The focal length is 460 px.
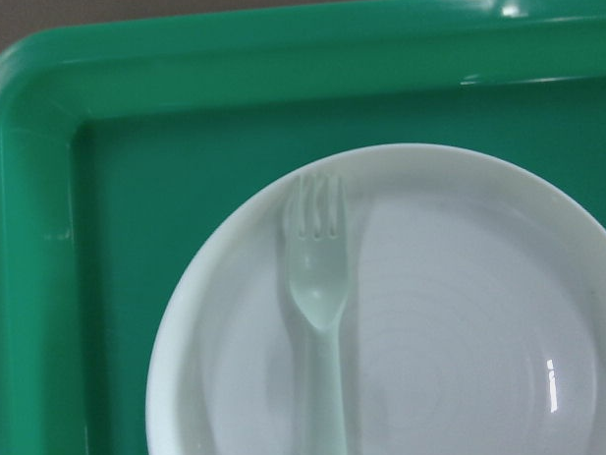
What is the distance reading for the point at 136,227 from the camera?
18.1 centimetres

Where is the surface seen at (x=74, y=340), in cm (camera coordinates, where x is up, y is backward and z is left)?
(-4.3, -17.2, 8.7)

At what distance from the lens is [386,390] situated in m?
0.175

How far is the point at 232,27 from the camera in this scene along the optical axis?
15.6 centimetres

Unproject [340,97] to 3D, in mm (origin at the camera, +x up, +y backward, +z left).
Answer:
(53, -185, -15)

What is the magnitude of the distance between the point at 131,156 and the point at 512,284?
159mm

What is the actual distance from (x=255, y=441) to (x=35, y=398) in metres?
0.078

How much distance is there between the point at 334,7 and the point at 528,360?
0.490ft

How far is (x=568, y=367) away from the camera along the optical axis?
17.7 centimetres

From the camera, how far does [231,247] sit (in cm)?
17.2

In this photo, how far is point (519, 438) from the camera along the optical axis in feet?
0.571

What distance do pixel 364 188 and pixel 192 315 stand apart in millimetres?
81

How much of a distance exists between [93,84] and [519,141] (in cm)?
16.6

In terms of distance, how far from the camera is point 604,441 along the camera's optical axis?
0.171 meters

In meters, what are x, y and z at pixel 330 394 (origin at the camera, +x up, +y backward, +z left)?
(-0.063, -0.173, -0.010)

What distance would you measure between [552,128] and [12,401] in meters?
0.221

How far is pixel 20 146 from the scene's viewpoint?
15.9 cm

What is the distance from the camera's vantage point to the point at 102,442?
0.576 ft

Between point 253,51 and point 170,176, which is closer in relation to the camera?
point 253,51

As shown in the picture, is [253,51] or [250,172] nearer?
[253,51]
